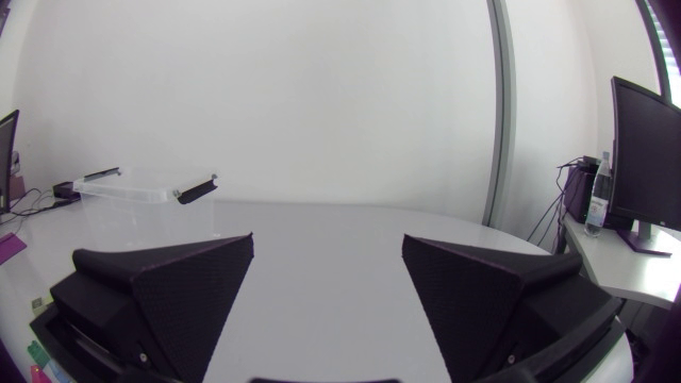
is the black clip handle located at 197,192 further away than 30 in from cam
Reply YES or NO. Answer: NO
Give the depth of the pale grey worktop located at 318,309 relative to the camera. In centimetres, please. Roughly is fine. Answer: About 32 cm from the camera.
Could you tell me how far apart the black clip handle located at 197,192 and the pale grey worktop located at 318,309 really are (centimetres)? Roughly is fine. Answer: It comes to 25 cm.
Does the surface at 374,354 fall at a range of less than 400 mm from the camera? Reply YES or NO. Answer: YES
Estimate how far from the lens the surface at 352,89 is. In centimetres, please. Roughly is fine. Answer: 74 cm, roughly.
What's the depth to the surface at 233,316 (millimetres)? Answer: The depth is 280 mm.
